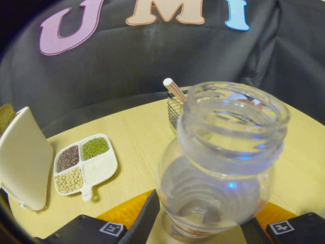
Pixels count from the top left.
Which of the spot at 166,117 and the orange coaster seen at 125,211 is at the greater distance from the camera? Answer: Probably the spot at 166,117.
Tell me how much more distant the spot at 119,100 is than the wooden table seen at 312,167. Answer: Around 413 mm deeper.
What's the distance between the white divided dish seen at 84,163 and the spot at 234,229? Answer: About 282 mm.
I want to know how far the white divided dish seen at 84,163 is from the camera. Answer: About 249 mm.
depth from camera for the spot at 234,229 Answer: Estimated at 119 mm.
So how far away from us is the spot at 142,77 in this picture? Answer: I'd say 569 mm.
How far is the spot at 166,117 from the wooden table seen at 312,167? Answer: approx 394 mm
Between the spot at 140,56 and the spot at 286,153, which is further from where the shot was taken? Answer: My answer is the spot at 140,56.
